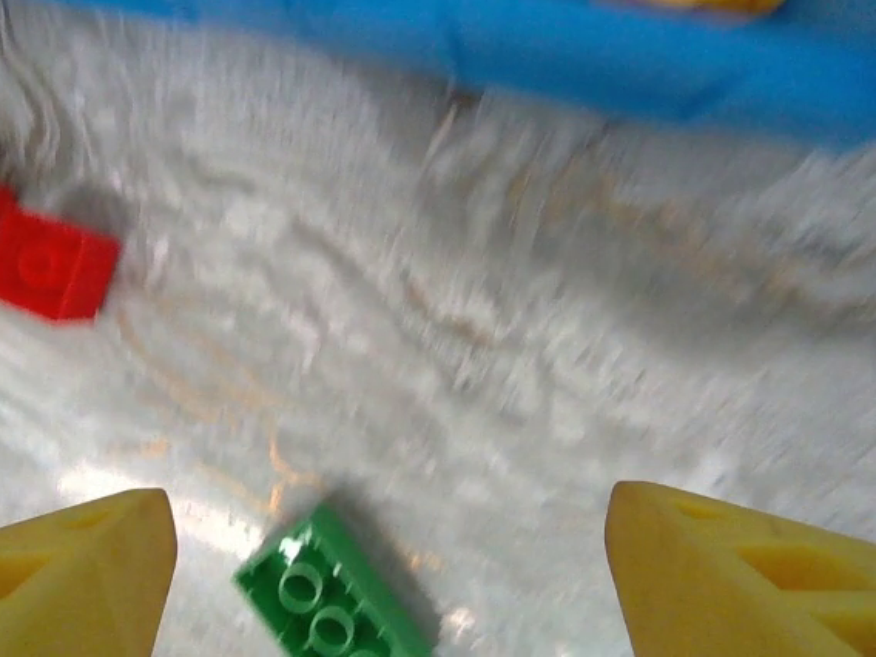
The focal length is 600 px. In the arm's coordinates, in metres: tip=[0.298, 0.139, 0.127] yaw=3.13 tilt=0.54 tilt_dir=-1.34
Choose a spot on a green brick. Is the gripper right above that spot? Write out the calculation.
Green brick: pixel (329, 603)
Going straight down, the gripper lands at: (435, 418)
Gap right in the picture ≈ -0.033 m
Gap up in the picture ≈ -0.054 m
Picture right, in the arm's axes = (cos(yaw), sin(yaw)) = (cos(3.13), sin(3.13)) = (-1.000, 0.012)
Picture up, in the arm's axes = (-sin(yaw), cos(yaw)) = (-0.012, -1.000)
Move = gap right × picture right + gap up × picture up = -0.033 × (-1.000, 0.012) + (-0.054) × (-0.012, -1.000) = (0.034, 0.054) m
Target = tip + move = (0.298, 0.139) + (0.034, 0.054) = (0.332, 0.193) m
Distance to move = √(0.034² + 0.054²) = 0.064 m
Lined up (within 0.02 m)? 0.064 ≥ 0.02, so no
